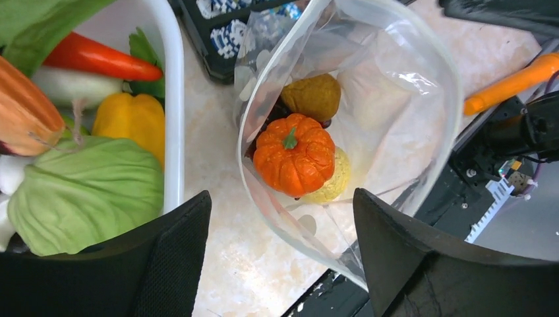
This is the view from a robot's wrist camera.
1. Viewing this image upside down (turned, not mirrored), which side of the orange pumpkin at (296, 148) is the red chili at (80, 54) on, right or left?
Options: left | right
right
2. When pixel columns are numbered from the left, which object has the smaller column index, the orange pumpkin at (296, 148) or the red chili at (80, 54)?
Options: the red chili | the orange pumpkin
the red chili
